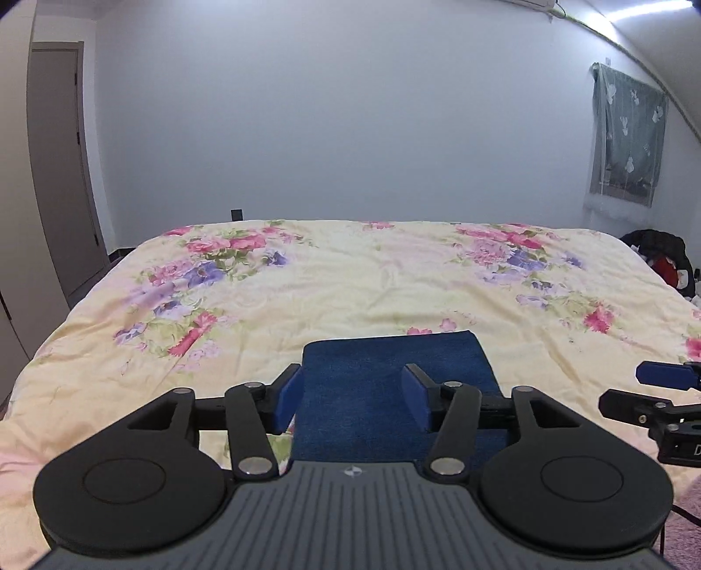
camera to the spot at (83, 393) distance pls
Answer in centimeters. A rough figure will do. 36
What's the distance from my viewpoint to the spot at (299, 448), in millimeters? 316
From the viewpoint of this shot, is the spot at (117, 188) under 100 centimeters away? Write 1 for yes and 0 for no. 0
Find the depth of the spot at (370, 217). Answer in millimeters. 2149
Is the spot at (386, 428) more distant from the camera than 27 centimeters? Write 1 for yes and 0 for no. 1
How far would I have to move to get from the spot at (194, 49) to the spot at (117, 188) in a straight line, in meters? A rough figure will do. 1.33
